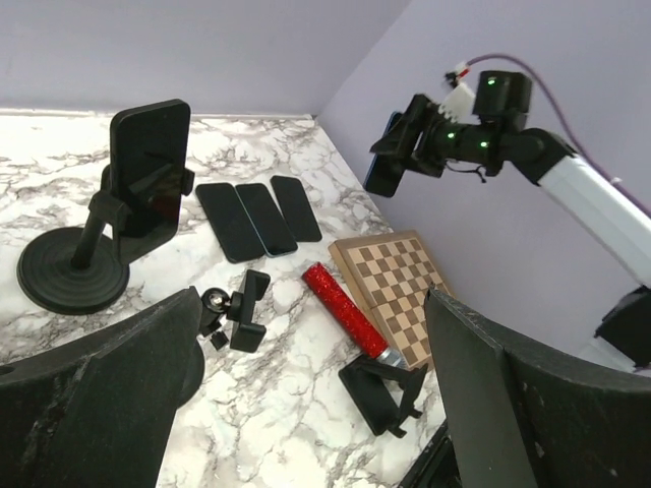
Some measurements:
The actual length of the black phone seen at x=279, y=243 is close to 14 cm.
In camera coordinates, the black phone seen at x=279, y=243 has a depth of 69 cm.
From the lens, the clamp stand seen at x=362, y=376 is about 64 cm away.
